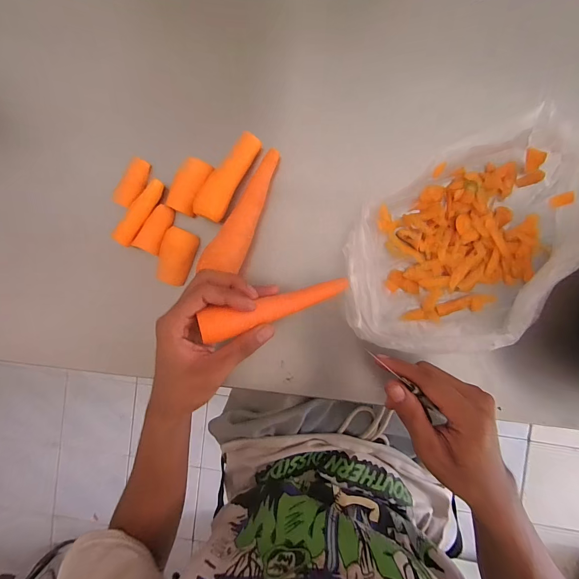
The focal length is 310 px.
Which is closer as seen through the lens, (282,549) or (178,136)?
(282,549)

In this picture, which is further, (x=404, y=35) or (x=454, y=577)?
(x=404, y=35)

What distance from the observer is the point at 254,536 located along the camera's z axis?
0.350 meters

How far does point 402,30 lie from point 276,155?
669 millimetres

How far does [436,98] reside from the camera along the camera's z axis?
75.5 centimetres

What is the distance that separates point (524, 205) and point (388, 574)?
1.290 feet

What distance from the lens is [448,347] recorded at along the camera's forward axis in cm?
30.5

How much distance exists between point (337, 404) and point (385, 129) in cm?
76.9

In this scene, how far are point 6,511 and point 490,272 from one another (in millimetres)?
1893

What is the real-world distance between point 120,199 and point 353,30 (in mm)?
787

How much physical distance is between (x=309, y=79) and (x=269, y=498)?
1.006 meters

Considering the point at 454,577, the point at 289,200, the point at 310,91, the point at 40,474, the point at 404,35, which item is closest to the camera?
the point at 454,577

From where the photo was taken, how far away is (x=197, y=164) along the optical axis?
363 millimetres

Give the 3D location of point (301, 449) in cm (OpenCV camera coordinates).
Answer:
(1.6, 22.2, 42.9)

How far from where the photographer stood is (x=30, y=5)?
132.3 cm

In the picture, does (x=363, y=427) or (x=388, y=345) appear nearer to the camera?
(x=388, y=345)

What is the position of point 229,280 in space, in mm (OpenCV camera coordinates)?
(-56, -8, 288)

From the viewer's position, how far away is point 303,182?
1014mm

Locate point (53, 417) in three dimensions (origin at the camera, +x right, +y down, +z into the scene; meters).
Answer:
(-0.921, 0.501, 1.208)

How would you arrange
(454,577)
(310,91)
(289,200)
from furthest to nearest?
(289,200) → (310,91) → (454,577)

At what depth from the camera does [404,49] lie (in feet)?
2.496

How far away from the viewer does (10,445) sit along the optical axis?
4.002 ft

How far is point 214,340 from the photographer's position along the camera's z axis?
269 millimetres
